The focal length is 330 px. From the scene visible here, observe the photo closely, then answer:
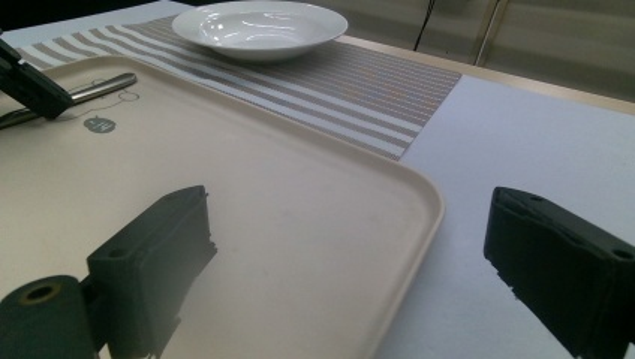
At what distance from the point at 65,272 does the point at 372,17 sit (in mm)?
1495

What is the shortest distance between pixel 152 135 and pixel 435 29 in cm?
133.7

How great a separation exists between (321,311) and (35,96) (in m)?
0.267

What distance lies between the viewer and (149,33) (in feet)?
1.421

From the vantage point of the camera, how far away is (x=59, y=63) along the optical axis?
34.7 centimetres

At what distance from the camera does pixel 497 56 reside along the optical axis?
1.255 metres

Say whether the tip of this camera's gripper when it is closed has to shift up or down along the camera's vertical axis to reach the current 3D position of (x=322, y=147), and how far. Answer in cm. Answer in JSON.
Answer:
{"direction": "up", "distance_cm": 3.3}

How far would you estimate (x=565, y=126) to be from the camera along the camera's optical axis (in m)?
0.295

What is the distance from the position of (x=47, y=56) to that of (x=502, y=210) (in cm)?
46.5

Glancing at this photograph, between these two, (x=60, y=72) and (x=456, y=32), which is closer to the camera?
(x=60, y=72)

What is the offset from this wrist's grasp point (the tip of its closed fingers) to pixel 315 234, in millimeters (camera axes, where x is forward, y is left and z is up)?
(73, 10, -22)

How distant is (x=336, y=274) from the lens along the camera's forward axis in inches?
6.53

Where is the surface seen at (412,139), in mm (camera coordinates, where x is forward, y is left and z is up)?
(267, -79, 33)

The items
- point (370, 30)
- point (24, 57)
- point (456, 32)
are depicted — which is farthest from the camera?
point (370, 30)

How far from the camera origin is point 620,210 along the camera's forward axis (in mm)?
215

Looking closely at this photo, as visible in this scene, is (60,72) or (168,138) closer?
(168,138)

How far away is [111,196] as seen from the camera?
7.91 inches

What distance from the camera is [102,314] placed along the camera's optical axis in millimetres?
60

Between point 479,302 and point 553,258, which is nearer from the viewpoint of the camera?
point 553,258

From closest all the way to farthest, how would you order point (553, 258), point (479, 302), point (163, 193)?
point (553, 258), point (479, 302), point (163, 193)

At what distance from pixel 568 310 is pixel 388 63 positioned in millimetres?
359

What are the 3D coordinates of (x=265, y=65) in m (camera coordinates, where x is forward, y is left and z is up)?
(0.367, 0.057, 0.131)

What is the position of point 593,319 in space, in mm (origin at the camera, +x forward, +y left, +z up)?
(66, -56, -28)

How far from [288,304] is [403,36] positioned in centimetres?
144.1

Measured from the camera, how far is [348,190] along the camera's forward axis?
21.3cm

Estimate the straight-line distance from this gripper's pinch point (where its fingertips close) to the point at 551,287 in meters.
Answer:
0.061

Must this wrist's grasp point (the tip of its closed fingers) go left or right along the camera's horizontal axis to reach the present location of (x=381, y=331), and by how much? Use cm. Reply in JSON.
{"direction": "right", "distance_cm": 1.8}
